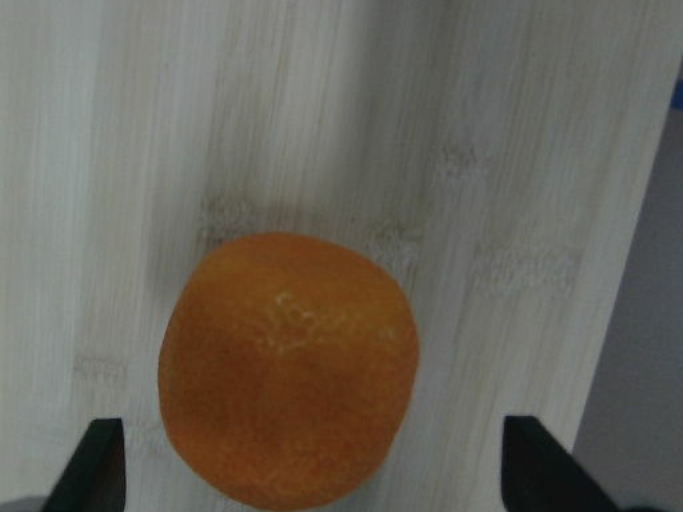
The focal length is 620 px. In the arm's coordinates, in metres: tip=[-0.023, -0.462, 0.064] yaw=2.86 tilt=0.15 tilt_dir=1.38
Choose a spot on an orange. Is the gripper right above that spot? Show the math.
Orange: pixel (290, 368)
Where the gripper would land: (307, 432)
Error right in the image ~ -0.005 m
Error up in the image ~ 0.024 m
Image right, in the arm's axes = (cos(yaw), sin(yaw)) = (cos(2.86), sin(2.86)) = (-0.961, 0.278)
Image up, in the arm's axes = (-sin(yaw), cos(yaw)) = (-0.278, -0.961)
Move = error right * image right + error up * image up = -0.005 * (-0.961, 0.278) + 0.024 * (-0.278, -0.961) = (-0.002, -0.024) m
Goal = tip + move = (-0.023, -0.462) + (-0.002, -0.024) = (-0.025, -0.486) m
Length of the move = sqrt((-0.002)**2 + (-0.024)**2) = 0.024 m
Lined up (within 0.02 m)? 0.024 >= 0.02, so no
